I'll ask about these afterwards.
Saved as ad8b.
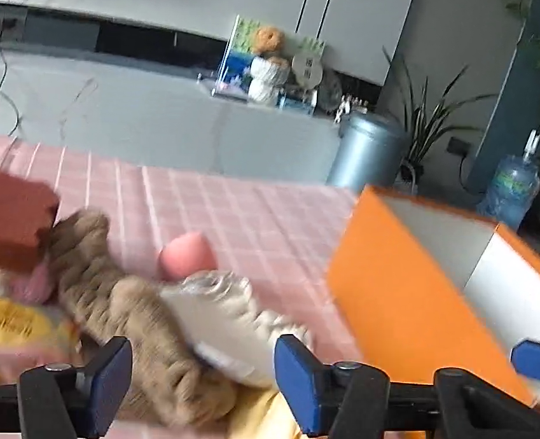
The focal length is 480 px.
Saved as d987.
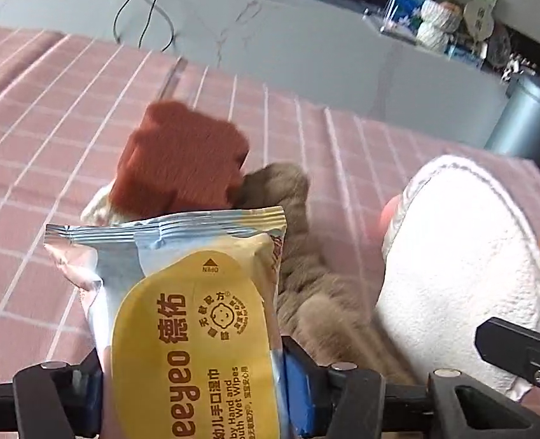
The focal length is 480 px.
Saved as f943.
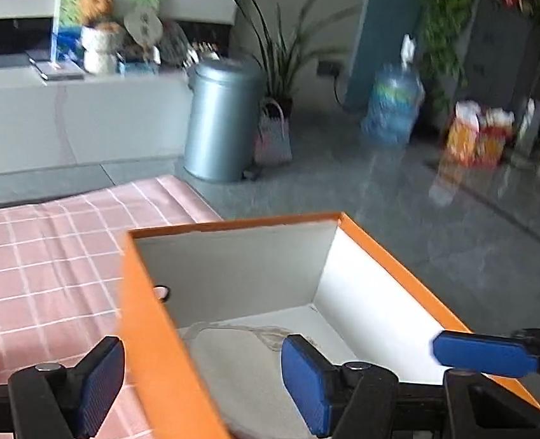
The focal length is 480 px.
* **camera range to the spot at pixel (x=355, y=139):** 231.0 centimetres
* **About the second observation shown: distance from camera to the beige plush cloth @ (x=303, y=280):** 26.8 centimetres
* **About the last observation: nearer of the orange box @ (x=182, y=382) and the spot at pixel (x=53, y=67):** the orange box @ (x=182, y=382)
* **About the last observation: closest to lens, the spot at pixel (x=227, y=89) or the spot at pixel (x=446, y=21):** the spot at pixel (x=227, y=89)
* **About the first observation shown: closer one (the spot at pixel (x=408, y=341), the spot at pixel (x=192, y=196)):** the spot at pixel (x=408, y=341)
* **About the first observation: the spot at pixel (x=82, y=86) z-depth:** 140.8 centimetres
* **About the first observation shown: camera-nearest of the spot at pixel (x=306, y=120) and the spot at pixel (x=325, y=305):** the spot at pixel (x=325, y=305)
